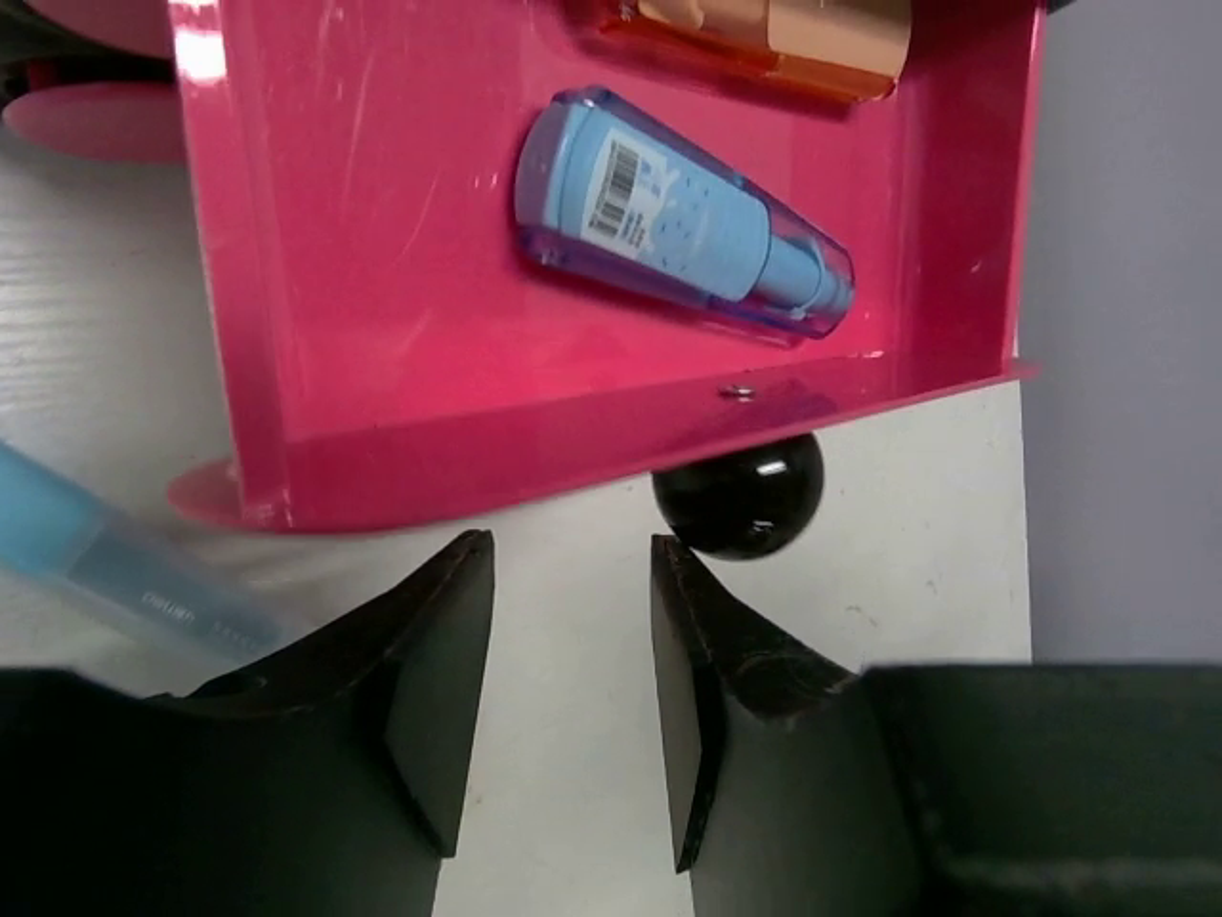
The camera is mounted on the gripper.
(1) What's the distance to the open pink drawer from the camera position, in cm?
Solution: about 10.5 cm
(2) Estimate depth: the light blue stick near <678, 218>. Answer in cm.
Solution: about 12.4 cm
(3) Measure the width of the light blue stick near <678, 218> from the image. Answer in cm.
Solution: about 2.6 cm
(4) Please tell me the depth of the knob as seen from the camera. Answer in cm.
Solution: about 12.6 cm
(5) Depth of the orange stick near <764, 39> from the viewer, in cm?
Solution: about 13.4 cm
